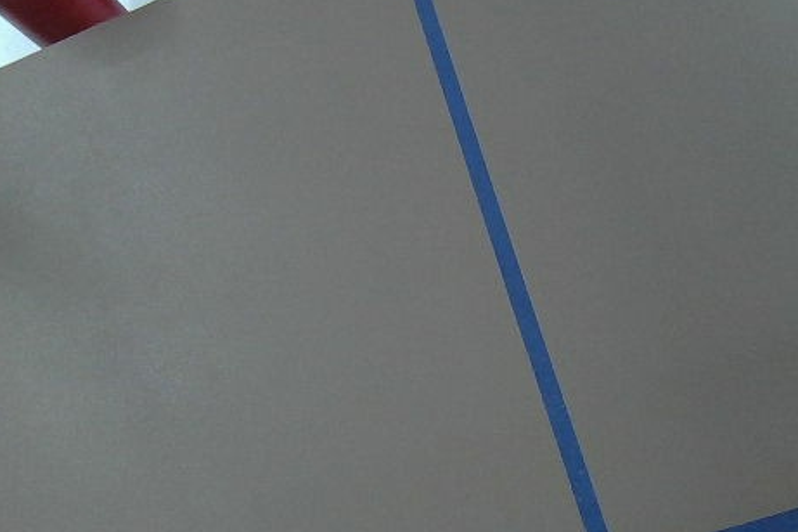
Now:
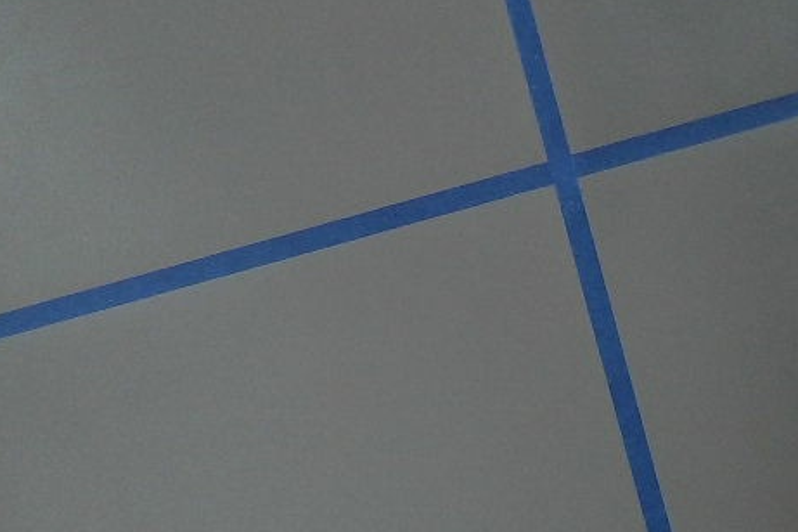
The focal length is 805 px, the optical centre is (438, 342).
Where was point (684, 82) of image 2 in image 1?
[715, 493]
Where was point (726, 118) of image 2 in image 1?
[757, 526]
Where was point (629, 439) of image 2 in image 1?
out of view
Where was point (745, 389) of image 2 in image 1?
out of view
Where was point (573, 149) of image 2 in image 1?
out of view
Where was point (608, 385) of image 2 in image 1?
out of view
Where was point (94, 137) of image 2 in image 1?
out of view
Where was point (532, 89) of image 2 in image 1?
[579, 502]
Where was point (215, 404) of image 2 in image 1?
out of view
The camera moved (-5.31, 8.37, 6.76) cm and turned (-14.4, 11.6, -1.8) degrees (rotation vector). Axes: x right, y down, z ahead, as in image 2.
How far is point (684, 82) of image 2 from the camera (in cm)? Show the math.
Match in image 1: (715, 493)
Lens distortion: small
Corrected for the turn = (715, 493) rotated by (14.4, -11.6, 1.8) degrees = (537, 292)
Parallax in y = 292 − 82 = 210 px
Pixels from centre = 292 − 342 = -50 px
Depth = (focal length × move down − pixels from centre × move ahead) / parallax = (805 × 8.37 − (-50) × 6.76) / 210 = (6737.85 − (-338)) / 210 = 7075.85 / 210 = 33.7 cm
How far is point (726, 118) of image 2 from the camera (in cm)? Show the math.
Match in image 1: (757, 526)
Lens distortion: small
Corrected for the turn = (757, 526) rotated by (14.4, -11.6, 1.8) degrees = (572, 322)
Parallax in y = 322 − 118 = 204 px
Pixels from centre = 322 − 342 = -20 px
Depth = (focal length × move down − pixels from centre × move ahead) / parallax = (805 × 8.37 − (-20) × 6.76) / 204 = (6737.85 − (-135.2)) / 204 = 6873.05 / 204 = 33.7 cm
